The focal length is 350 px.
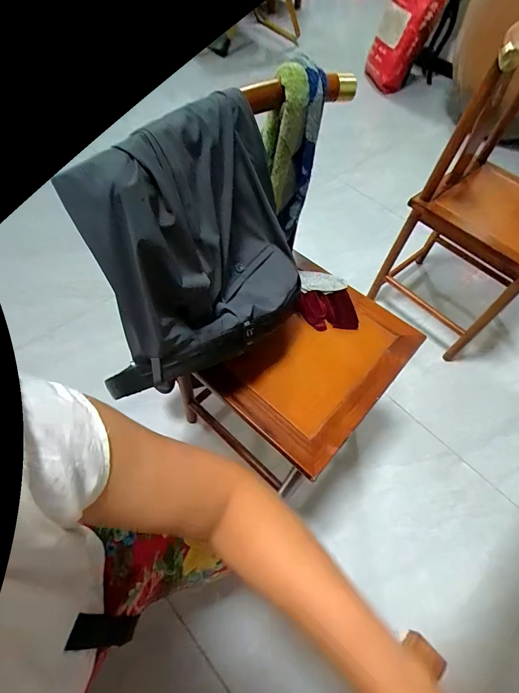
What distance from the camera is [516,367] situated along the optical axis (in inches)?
46.04

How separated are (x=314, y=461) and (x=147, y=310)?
0.344m

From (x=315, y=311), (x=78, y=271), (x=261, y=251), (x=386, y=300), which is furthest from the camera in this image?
(x=386, y=300)

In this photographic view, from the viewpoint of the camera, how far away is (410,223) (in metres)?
1.015

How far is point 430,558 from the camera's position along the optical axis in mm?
849

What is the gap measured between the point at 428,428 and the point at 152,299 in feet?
3.086

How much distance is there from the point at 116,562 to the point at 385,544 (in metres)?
0.646

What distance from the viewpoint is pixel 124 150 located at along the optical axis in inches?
13.46

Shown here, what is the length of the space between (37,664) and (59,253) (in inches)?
14.15

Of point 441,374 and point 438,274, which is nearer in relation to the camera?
point 441,374

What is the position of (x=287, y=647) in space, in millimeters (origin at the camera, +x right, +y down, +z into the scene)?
(60, 629, 736)

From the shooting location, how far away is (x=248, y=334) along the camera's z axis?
1.716 feet

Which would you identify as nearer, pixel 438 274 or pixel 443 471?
pixel 443 471

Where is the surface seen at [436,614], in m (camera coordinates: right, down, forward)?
(0.388, 0.588, 0.773)

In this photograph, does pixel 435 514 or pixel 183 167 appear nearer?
pixel 183 167

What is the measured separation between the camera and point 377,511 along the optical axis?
904 millimetres

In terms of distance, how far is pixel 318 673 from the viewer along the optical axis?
71.5 centimetres

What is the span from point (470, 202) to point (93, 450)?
119.9 centimetres

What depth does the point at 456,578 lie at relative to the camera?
82.7 centimetres

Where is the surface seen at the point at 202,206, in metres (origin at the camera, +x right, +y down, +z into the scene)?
(-0.067, -0.165, 0.415)

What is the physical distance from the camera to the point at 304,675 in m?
0.717

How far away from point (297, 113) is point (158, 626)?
99.2 centimetres

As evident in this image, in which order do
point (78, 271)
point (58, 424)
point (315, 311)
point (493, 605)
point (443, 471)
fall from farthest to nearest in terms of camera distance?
1. point (443, 471)
2. point (493, 605)
3. point (315, 311)
4. point (78, 271)
5. point (58, 424)
